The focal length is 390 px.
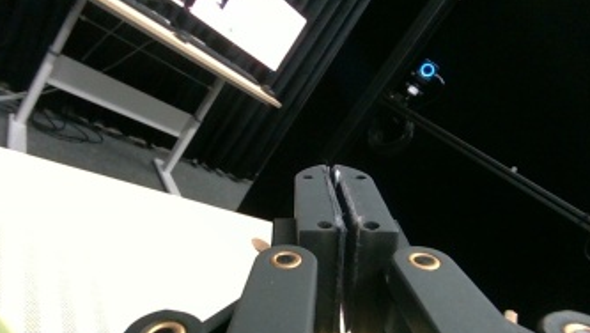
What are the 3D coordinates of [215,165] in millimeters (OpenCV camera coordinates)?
(-567, -5, 2738)

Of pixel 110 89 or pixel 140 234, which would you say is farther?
pixel 110 89

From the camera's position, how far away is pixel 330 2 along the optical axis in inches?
102.05

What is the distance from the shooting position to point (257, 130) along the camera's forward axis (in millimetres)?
2745

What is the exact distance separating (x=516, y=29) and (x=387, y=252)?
175.0cm

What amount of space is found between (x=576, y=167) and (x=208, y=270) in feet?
4.289

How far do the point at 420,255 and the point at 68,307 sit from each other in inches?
11.62

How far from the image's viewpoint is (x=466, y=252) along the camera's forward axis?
4.604 feet

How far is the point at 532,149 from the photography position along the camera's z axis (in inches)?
53.15

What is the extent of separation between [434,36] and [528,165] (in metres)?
0.736

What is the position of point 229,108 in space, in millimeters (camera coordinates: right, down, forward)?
(-437, -382, 2571)

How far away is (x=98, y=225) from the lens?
0.383 metres

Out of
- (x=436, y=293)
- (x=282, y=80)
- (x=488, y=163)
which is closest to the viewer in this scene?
(x=436, y=293)

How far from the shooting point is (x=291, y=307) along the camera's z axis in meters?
0.057

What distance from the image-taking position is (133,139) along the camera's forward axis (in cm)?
246.8

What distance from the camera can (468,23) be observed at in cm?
164.9

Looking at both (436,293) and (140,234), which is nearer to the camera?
(436,293)

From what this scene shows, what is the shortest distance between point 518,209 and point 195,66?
1834 millimetres

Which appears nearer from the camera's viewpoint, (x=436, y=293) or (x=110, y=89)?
(x=436, y=293)

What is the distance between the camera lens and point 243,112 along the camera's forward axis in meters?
2.635

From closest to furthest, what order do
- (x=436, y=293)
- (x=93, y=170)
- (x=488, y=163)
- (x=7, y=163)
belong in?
(x=436, y=293), (x=7, y=163), (x=488, y=163), (x=93, y=170)

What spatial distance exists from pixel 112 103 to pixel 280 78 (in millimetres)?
1160

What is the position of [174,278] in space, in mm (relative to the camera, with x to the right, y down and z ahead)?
(-120, 112, 381)
